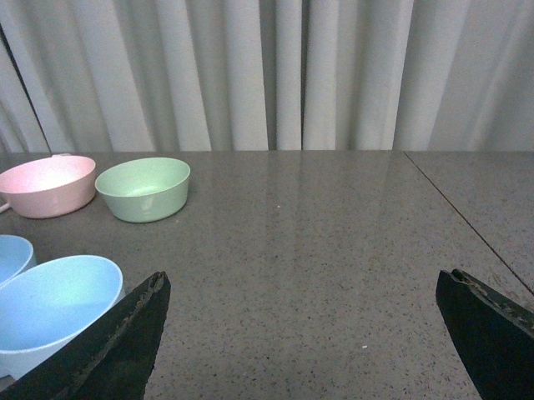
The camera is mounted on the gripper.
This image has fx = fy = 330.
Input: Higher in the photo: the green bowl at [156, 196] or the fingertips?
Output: the green bowl at [156, 196]
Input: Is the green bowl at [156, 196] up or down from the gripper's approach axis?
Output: down
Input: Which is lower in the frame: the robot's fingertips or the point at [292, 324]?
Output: the point at [292, 324]
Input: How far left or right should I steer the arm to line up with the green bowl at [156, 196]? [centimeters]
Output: left: 13.8 cm
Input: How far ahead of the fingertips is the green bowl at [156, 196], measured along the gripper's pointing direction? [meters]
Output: 0.262 m
